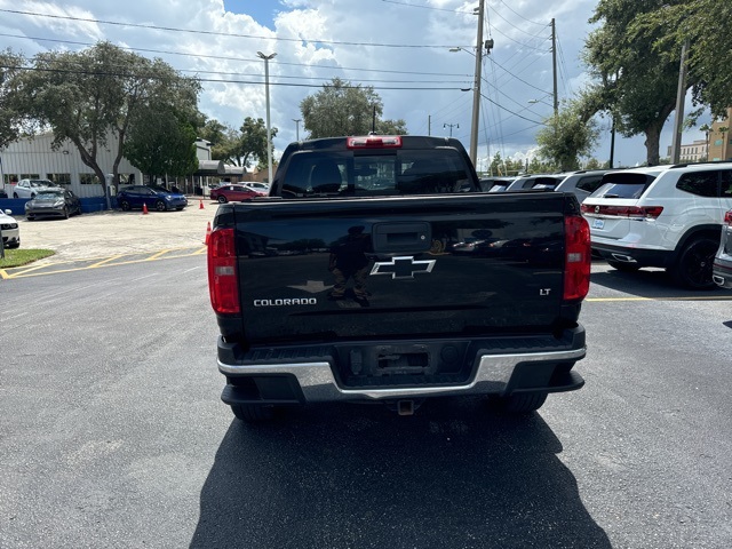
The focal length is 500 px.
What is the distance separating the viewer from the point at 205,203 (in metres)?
43.6

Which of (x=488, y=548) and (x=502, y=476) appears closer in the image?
(x=488, y=548)

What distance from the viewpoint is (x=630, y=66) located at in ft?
80.7

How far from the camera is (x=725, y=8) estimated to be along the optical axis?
10.3m

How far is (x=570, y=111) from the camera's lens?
30.1 meters

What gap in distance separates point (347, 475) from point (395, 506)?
1.34 ft

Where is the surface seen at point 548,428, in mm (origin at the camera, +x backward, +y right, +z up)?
(-3521, 1274, -1074)

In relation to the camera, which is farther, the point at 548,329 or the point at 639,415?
the point at 639,415

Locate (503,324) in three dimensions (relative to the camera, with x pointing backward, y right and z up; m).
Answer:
(-2.83, 0.77, -0.28)

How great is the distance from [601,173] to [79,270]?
1161cm

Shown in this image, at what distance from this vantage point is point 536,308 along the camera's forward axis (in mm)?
2812

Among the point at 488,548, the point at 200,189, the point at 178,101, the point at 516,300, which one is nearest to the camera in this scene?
the point at 488,548

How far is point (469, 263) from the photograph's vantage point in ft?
8.95

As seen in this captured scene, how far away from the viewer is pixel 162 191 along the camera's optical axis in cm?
3472

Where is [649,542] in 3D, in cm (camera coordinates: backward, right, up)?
(-237, 133, -126)

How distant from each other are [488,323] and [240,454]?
178cm

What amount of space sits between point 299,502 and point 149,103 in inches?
1463

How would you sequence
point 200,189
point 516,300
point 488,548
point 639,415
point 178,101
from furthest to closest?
point 200,189
point 178,101
point 639,415
point 516,300
point 488,548

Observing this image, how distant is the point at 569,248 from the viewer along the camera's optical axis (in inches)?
109

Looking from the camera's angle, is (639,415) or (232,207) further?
(639,415)

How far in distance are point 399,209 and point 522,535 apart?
1.72m

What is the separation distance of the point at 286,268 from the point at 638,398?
3.03m

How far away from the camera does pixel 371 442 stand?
134 inches
